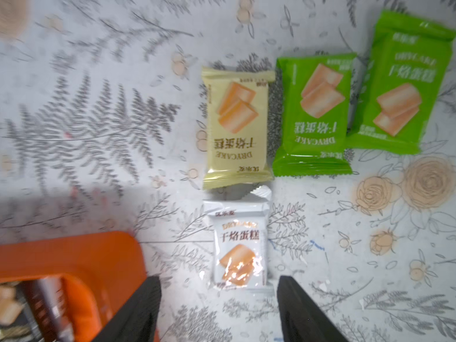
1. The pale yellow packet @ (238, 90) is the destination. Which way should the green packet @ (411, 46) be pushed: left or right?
Left
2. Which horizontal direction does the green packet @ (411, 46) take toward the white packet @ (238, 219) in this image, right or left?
Left
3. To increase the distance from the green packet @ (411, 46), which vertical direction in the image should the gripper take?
Down
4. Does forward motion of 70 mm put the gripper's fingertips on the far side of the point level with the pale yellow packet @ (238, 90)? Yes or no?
No
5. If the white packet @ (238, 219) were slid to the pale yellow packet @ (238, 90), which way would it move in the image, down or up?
Up
